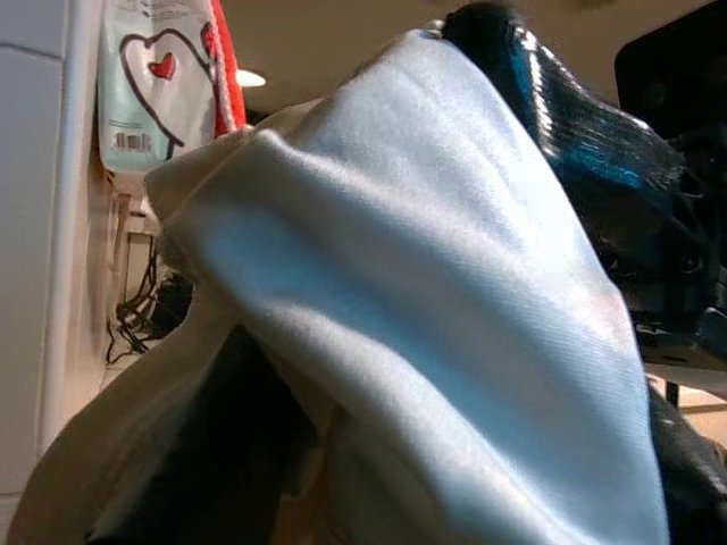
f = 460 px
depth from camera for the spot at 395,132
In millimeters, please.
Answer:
62
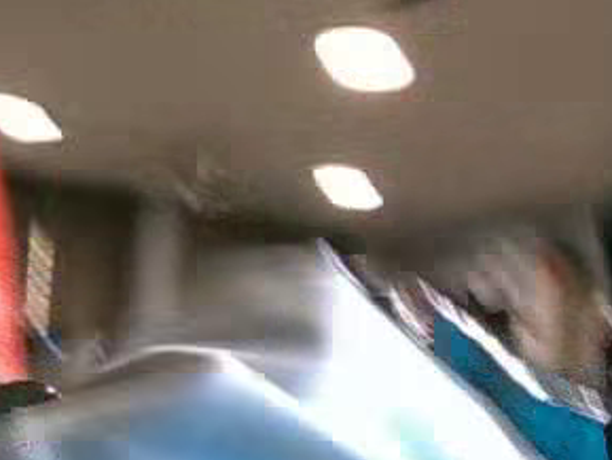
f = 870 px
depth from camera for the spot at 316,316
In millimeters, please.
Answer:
96
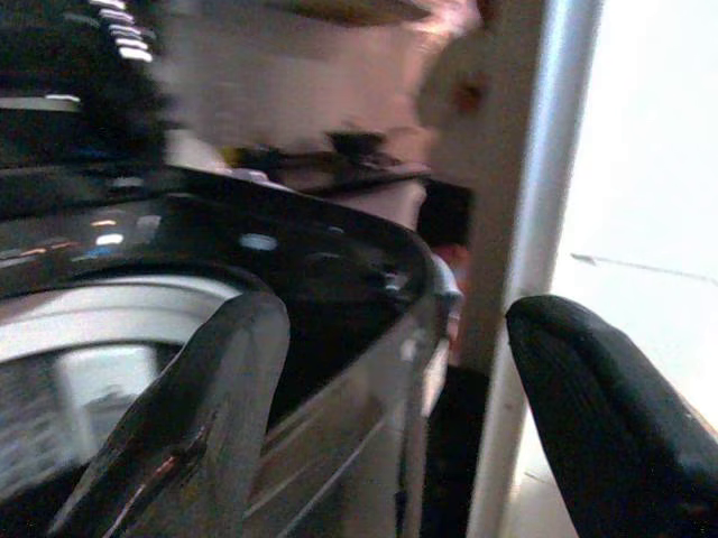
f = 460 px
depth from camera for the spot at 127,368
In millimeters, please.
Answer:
581
